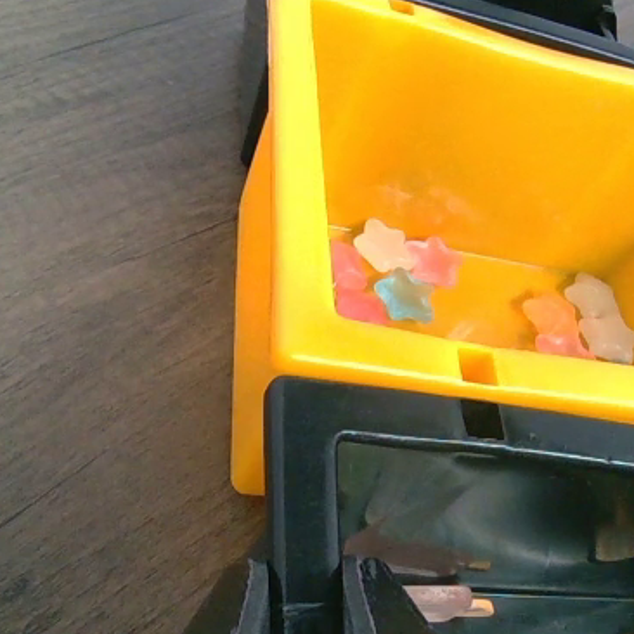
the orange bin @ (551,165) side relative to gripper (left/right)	right
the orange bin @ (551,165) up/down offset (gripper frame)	36 millimeters up
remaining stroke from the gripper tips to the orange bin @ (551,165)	148 millimeters
